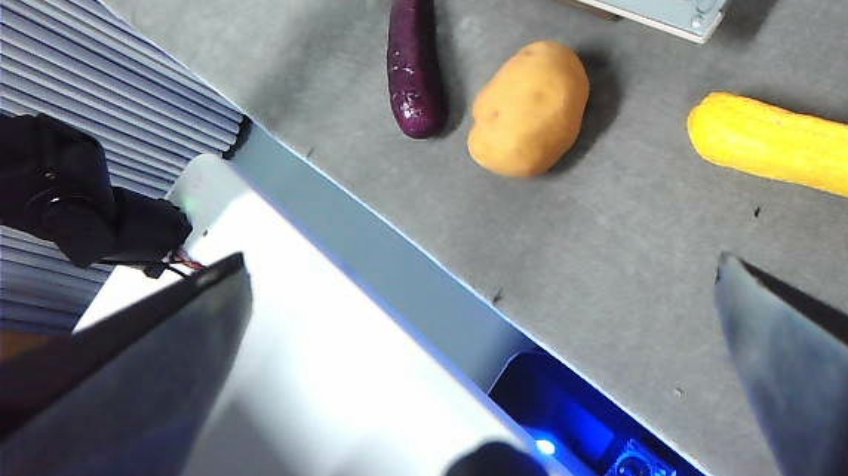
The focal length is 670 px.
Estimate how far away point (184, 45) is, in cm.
68.8
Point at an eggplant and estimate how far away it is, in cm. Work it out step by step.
Position in the image: (417, 91)
Edges: (387, 52), (434, 47)
Apparent size = sqrt((434 - 387)^2 + (52 - 47)^2) = 47 px
True size: about 3.5 cm
Distance from the camera = focal length * true size / apparent size = 670 * 3.5 / 47 = 49.9 cm
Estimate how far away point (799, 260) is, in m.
0.34
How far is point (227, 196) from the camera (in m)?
0.57
